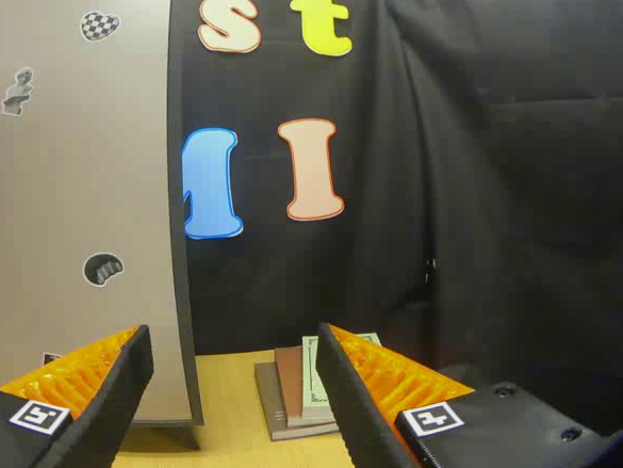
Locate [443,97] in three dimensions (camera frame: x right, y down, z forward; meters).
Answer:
(0.356, -0.372, 0.769)

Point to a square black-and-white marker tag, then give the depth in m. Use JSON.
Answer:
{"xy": [38, 416], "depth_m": 0.056}

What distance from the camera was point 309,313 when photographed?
1.04m

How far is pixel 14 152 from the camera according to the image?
258 mm

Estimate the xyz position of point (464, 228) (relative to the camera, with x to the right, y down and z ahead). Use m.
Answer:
(0.356, -0.003, 0.737)

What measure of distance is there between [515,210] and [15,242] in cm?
84.6

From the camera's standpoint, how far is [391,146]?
0.92 meters

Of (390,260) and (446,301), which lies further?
(390,260)

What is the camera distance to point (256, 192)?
35.64 inches

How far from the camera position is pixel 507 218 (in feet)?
2.14

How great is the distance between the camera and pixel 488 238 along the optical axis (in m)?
0.69

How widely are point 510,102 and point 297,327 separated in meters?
0.91

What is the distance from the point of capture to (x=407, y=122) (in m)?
0.88

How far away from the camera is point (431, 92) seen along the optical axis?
794mm

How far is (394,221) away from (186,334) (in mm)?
665

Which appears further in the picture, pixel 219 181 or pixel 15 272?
pixel 219 181

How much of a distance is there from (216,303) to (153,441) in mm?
511

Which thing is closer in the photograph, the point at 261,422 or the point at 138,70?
the point at 138,70
